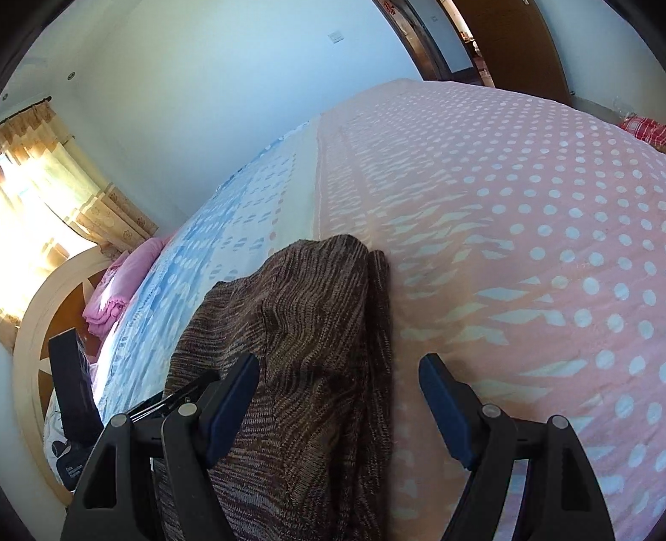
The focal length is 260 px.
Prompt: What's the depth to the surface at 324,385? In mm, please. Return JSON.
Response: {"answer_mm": 115}

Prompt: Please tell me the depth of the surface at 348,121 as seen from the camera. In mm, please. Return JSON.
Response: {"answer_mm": 587}

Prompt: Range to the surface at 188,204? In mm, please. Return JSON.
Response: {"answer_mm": 2196}

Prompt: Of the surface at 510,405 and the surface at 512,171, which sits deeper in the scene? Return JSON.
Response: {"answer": "surface at 512,171"}

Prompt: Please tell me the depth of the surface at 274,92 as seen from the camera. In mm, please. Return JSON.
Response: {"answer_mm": 1678}

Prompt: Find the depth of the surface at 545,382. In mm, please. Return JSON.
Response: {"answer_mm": 75}

